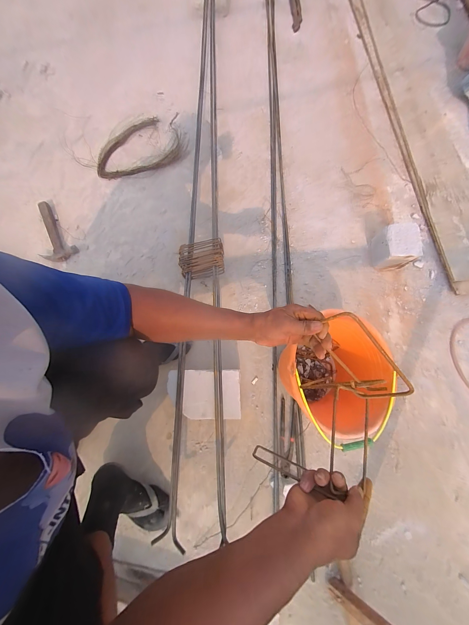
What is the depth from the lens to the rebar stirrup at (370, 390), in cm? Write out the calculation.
Opposite edges: (330, 315), (391, 397)
Real size parallel to the image plane ≈ 15.6 cm
Apparent size = √((391 − 330)² + (397 − 315)²) = 102 px
Focal length ≈ 220 px
Depth = focal length × real size / apparent size = 220 × 15.6 / 102 = 33.6 cm
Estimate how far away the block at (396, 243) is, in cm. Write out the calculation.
Opposite edges: (369, 245), (422, 245)
Real size parallel to the image plane ≈ 20.5 cm
Apparent size = 422 − 369 = 53 px
Depth = focal length × real size / apparent size = 220 × 20.5 / 53 = 85.1 cm
